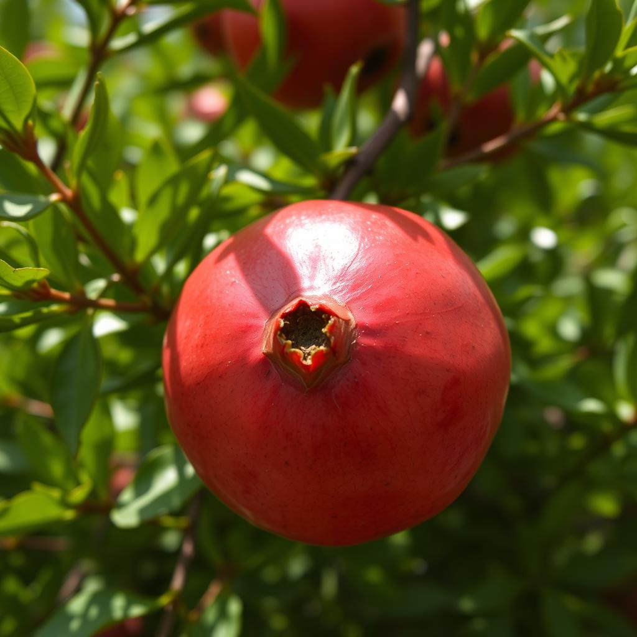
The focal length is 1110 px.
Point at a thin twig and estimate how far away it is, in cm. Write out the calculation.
Location: (89, 226)
Opposite edges: (26, 144), (162, 318)
Apparent size = sqrt((162 - 26)^2 + (318 - 144)^2) = 221 px
Physical size ≈ 6.6 cm
Distance = focal length * physical size / apparent size = 1110 * 6.6 / 221 = 33.1 cm
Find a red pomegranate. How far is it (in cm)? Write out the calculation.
Location: (336, 372)
Opposite edges: (193, 463), (481, 277)
Apparent size = sqrt((481 - 193)^2 + (463 - 277)^2) = 343 px
Physical size ≈ 8.5 cm
Distance = focal length * physical size / apparent size = 1110 * 8.5 / 343 = 27.5 cm
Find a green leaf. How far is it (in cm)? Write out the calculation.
Location: (76, 384)
Opposite edges: (71, 450), (86, 320)
Apparent size = sqrt((86 - 71)^2 + (450 - 320)^2) = 131 px
Physical size ≈ 3.9 cm
Distance = focal length * physical size / apparent size = 1110 * 3.9 / 131 = 33.0 cm
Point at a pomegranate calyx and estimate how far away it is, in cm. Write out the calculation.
Location: (310, 339)
Opposite edges: (271, 361), (351, 314)
Apparent size = sqrt((351 - 271)^2 + (361 - 314)^2) = 93 px
Physical size ≈ 2.2 cm
Distance = focal length * physical size / apparent size = 1110 * 2.2 / 93 = 26.3 cm
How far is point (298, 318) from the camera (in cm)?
27.4
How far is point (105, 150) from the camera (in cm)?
36.2
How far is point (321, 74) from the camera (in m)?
0.442
